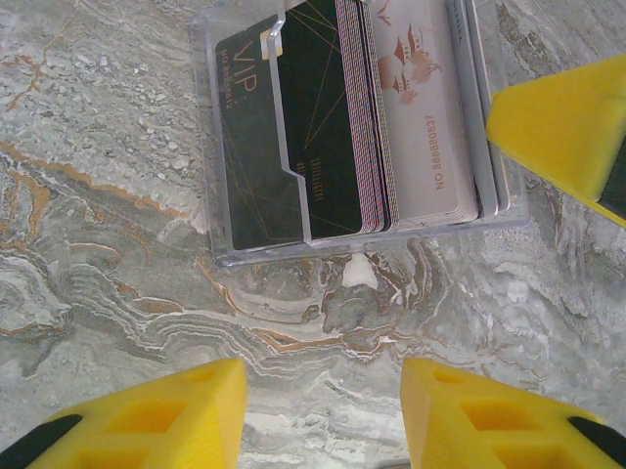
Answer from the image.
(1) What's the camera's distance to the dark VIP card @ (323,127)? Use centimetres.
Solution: Approx. 12.7cm.
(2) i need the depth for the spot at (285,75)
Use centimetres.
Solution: Approx. 13.4cm.
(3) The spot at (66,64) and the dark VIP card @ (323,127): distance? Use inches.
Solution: Approx. 3.8in.
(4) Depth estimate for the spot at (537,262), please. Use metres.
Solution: Approx. 0.274m.
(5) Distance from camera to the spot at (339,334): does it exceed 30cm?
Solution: No.
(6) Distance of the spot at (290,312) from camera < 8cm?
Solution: No.
